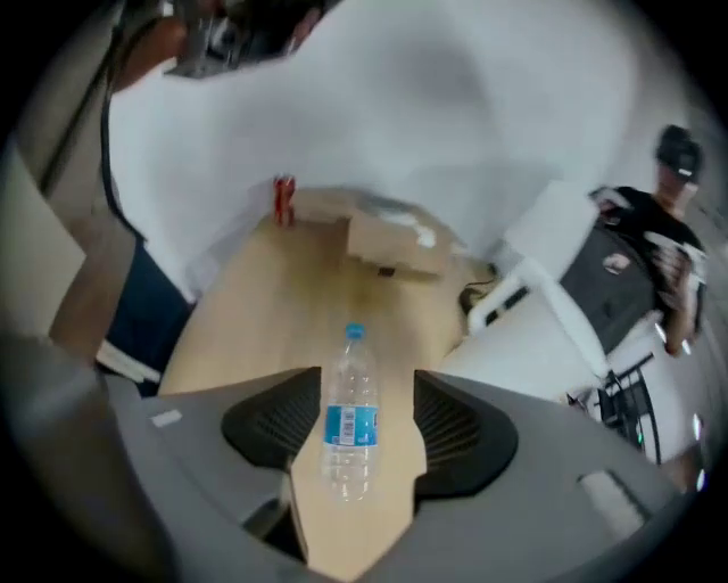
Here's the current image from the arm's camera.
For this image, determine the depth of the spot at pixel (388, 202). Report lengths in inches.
20
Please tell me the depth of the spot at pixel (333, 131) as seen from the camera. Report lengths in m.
0.35
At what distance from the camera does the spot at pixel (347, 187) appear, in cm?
47
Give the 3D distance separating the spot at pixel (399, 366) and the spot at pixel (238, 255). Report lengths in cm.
45
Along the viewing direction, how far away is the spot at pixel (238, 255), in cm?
37
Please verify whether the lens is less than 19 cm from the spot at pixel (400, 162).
No.
